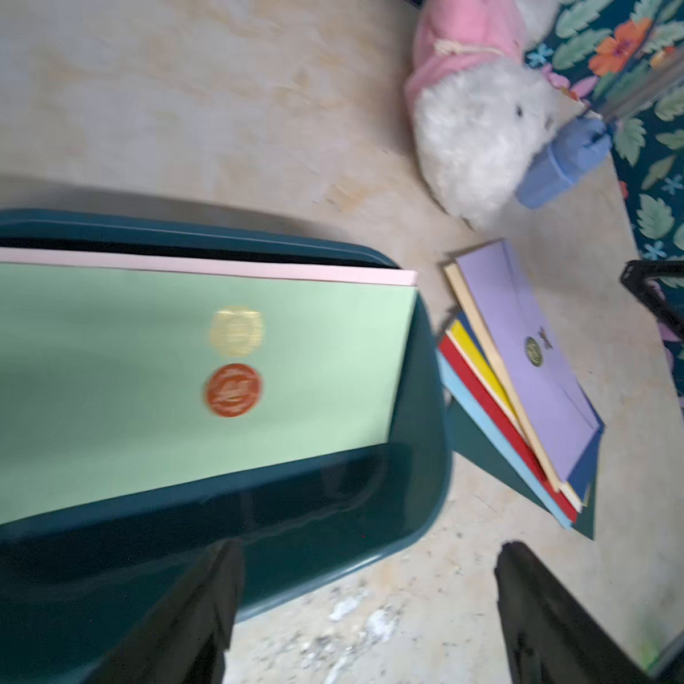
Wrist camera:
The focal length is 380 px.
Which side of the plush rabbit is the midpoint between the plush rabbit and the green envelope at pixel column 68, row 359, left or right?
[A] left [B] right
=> A
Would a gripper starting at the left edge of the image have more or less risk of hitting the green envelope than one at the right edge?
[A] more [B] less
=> A
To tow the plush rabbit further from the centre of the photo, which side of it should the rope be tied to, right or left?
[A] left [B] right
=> B
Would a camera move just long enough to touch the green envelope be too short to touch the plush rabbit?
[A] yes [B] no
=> A
